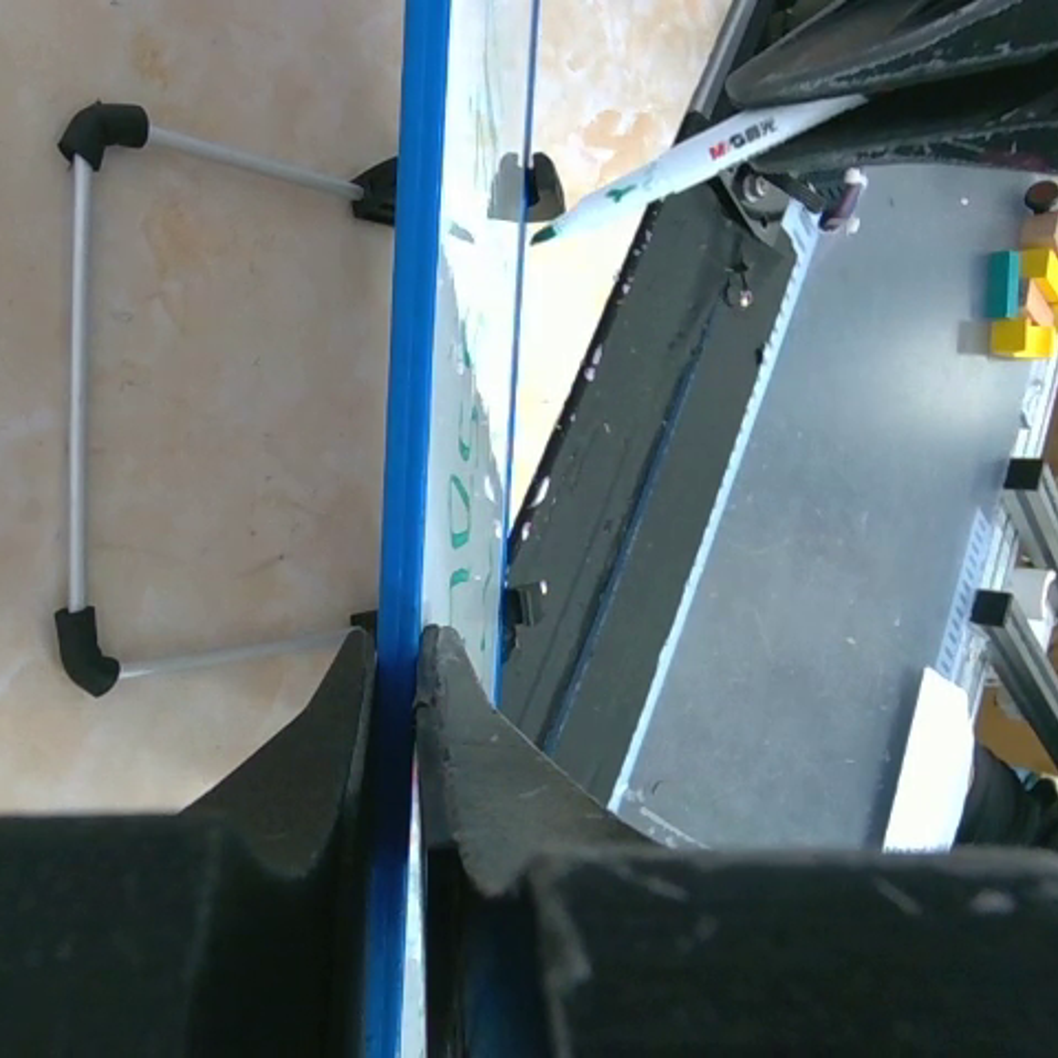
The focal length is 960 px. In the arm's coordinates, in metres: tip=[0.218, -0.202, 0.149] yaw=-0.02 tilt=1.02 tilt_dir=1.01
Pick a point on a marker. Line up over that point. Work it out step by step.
Marker: pixel (757, 131)
Where the gripper would land: (63, 580)
Error right in the image ≈ 0.107 m
Error up in the image ≈ 0.106 m
Image right, in the arm's axes = (cos(yaw), sin(yaw)) = (cos(-0.02), sin(-0.02)) = (1.000, -0.020)
Image up, in the arm's axes = (-sin(yaw), cos(yaw)) = (0.020, 1.000)
Move = error right · image right + error up · image up = 0.107 · (1.000, -0.020) + 0.106 · (0.020, 1.000) = (0.109, 0.104) m
Target = tip + move = (0.218, -0.202) + (0.109, 0.104) = (0.327, -0.098) m
Length of the move = √(0.109² + 0.104²) = 0.151 m
Lined up to begin with (within 0.02 m)? 0.151 ≥ 0.02, so no
